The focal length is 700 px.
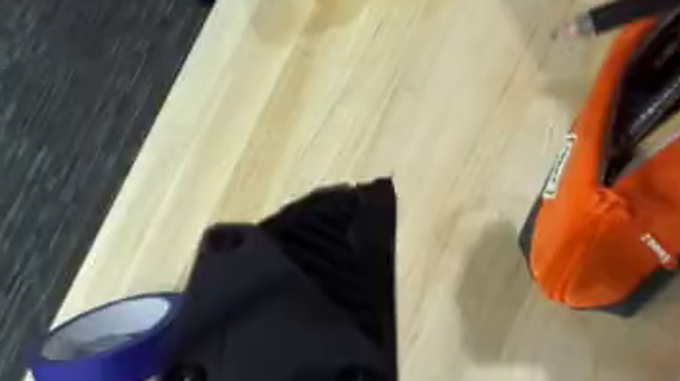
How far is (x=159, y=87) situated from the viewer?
5.641 feet

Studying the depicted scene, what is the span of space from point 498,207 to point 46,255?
1563 mm

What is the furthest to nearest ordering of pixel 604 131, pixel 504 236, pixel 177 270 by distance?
pixel 177 270 → pixel 504 236 → pixel 604 131

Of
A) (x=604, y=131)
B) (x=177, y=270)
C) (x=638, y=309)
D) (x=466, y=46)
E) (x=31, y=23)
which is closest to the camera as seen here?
(x=604, y=131)

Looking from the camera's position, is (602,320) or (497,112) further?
(497,112)

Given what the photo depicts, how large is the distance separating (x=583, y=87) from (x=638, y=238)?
131 mm

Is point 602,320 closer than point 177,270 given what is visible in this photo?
Yes

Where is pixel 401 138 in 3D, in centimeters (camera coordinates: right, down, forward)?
(4.1, -3.5, 46.2)

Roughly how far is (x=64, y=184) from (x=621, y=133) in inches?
64.86

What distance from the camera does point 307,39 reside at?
0.511 metres

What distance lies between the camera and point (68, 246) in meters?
1.742

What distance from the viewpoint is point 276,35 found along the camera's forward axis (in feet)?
1.717

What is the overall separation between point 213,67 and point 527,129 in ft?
0.819

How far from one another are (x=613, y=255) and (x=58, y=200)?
1671 mm

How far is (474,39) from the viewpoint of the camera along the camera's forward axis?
454 mm

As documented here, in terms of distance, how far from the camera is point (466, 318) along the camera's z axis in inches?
16.55

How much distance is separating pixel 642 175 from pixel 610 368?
132 mm

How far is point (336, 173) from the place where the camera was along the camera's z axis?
47.8 centimetres

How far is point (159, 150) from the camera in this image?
547 millimetres

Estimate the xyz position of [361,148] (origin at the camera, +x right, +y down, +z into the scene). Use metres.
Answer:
(0.015, -0.029, 0.474)

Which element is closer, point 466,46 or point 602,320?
point 602,320

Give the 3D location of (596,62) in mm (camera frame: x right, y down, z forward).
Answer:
(159, -79, 416)

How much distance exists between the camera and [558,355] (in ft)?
1.291
